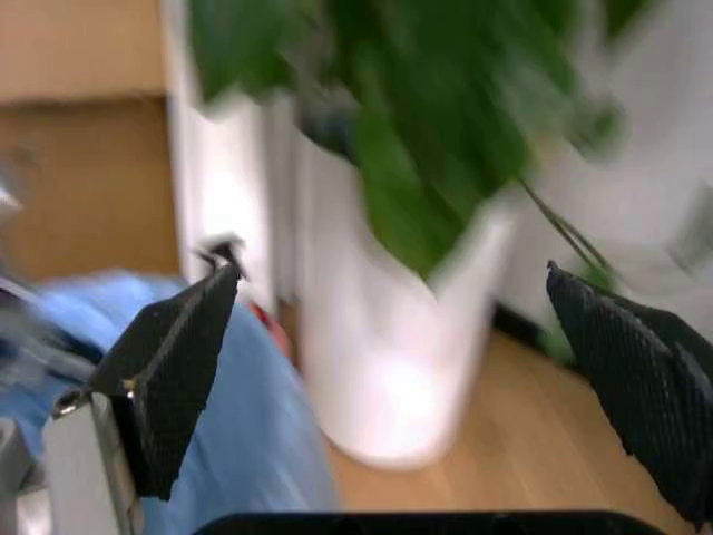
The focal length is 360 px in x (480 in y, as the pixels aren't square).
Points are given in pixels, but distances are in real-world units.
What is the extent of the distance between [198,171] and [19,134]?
1.061ft

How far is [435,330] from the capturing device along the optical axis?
601mm

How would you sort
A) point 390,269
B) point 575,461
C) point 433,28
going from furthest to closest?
1. point 575,461
2. point 390,269
3. point 433,28

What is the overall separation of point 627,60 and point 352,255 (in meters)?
0.623

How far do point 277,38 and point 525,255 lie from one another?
2.572 ft

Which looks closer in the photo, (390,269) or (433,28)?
(433,28)

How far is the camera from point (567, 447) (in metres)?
0.685

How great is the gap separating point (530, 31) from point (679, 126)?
597 mm

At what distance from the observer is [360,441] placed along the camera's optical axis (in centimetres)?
67.1

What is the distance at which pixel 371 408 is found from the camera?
64.8 cm

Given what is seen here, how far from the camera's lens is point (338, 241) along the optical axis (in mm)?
519

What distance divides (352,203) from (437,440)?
40.4cm

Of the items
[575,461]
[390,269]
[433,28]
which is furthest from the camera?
[575,461]

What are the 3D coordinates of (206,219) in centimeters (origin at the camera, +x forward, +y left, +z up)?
(79.7, 32.6, 8.3)

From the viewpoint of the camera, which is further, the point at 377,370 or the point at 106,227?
the point at 106,227

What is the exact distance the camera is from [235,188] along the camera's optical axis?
765mm

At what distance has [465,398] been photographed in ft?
2.476

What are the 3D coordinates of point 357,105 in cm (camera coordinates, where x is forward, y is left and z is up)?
(38.2, -0.5, 13.1)

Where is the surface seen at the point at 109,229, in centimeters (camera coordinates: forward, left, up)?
(84.4, 57.9, 7.0)

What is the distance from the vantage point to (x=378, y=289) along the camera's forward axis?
53.8 centimetres

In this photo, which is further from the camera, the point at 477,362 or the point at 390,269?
the point at 477,362

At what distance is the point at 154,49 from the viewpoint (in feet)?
2.499

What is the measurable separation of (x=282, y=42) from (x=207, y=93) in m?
0.077
